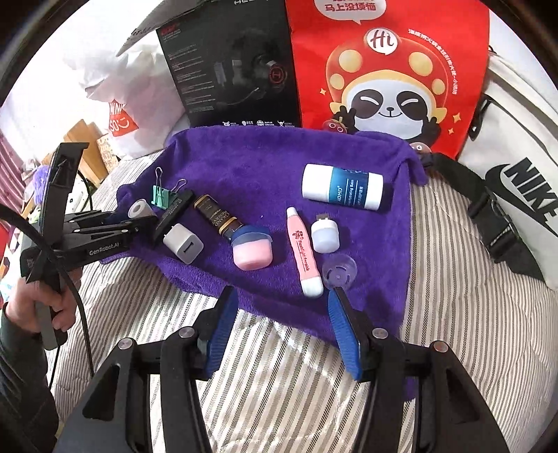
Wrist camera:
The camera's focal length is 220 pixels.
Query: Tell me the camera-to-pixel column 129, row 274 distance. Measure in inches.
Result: Around 8.1 in.
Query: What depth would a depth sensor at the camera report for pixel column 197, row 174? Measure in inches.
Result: Around 10.7 in.
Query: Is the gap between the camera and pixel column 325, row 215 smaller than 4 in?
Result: No.
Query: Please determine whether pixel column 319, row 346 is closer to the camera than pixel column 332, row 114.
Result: Yes.
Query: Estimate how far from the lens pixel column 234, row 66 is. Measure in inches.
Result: Around 8.7 in.
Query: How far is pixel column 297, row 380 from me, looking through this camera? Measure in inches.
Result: Around 5.3 in.
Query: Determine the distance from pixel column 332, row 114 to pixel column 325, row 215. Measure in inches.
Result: Around 5.6 in.
